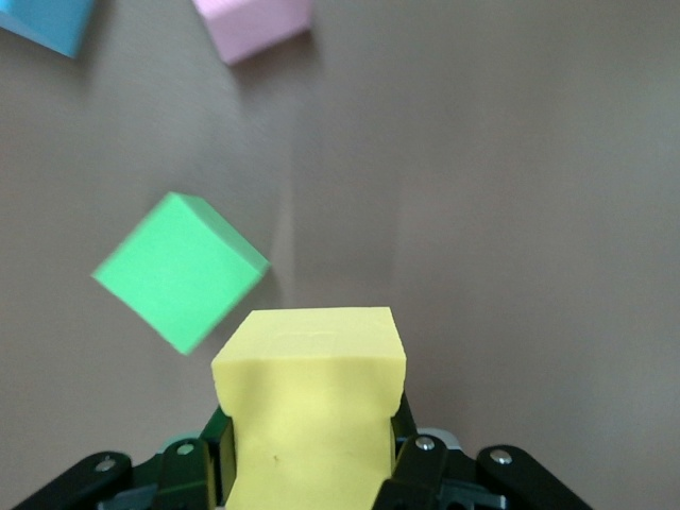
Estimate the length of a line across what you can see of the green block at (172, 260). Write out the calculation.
Real size ≈ 6.3 cm
Endpoints: (137, 227), (228, 312)
Apparent size = √((228 - 137)² + (312 - 227)²) = 125 px
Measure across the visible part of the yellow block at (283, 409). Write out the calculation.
Real size ≈ 5.6 cm
Endpoints: (222, 409), (397, 409)
Apparent size = 397 - 222 = 175 px
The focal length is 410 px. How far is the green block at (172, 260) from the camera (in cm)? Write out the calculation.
Distance = focal length × real size / apparent size = 410 × 6.3 / 125 = 20.7 cm
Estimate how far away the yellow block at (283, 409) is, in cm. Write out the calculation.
Distance = focal length × real size / apparent size = 410 × 5.6 / 175 = 13.1 cm
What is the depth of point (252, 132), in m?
0.264
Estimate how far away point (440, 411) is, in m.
0.297
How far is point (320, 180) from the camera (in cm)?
27.1
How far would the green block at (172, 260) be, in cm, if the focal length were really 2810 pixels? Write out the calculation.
Distance = focal length × real size / apparent size = 2810 × 6.3 / 125 = 141.6 cm
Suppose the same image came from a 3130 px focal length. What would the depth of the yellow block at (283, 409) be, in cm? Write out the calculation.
Distance = focal length × real size / apparent size = 3130 × 5.6 / 175 = 100.2 cm
